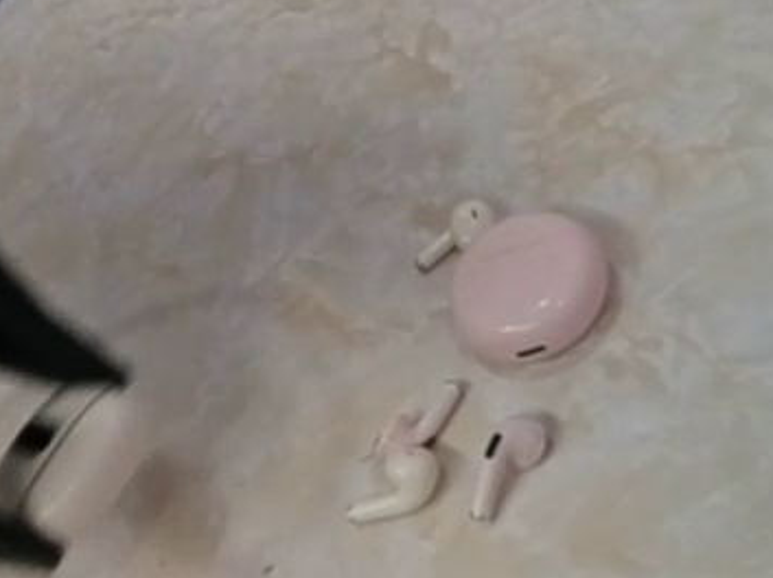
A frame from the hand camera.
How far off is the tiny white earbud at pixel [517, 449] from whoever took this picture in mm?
Roughly 305 mm.

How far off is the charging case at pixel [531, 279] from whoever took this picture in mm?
Roughly 322 mm.

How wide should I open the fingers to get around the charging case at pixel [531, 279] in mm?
I'd estimate 47 mm.

